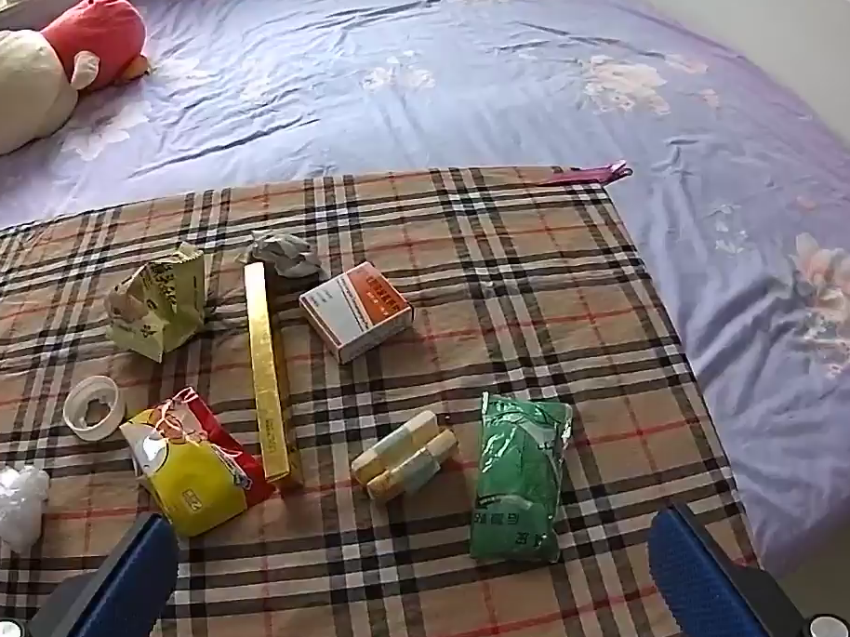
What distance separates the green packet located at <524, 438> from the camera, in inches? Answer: Depth: 11.1 inches.
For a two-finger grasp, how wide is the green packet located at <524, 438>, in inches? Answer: It measures about 1.6 inches.
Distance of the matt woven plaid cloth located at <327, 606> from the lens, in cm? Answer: 24.2 centimeters.
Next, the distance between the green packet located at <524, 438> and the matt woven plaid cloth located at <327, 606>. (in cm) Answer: I get 12.6 centimeters.
